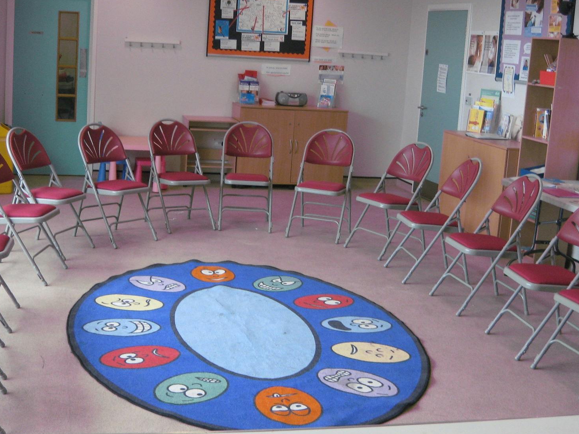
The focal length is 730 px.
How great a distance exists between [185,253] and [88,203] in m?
1.93

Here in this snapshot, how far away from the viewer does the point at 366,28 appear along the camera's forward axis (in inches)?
356

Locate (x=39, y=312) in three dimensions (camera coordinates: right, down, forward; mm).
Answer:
(-1539, 589, 4441)

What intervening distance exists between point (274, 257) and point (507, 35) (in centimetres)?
325

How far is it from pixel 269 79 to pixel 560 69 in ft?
12.8

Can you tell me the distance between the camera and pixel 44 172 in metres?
8.57

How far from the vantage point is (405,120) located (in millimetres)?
9388

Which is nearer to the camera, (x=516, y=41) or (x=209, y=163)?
(x=516, y=41)

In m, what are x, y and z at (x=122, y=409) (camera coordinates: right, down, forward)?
(-0.77, 0.89, 3.36)

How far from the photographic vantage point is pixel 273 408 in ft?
11.3

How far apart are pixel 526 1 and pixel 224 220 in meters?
3.45

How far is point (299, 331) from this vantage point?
14.5 feet

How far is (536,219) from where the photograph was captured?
5.54m

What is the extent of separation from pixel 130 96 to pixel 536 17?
449 cm

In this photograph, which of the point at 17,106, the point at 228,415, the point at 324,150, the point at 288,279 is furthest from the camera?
the point at 17,106

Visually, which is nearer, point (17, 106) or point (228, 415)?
point (228, 415)

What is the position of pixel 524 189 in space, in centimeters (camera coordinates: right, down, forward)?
(159, -19, 503)

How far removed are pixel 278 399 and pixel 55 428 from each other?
1049 millimetres

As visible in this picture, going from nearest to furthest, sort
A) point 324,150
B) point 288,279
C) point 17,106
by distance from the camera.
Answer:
point 288,279 → point 324,150 → point 17,106

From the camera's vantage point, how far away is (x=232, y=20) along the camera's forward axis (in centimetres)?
859

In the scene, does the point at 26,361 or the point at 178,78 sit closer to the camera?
the point at 26,361

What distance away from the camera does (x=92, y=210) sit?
701 centimetres

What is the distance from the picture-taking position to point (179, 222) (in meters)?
6.81
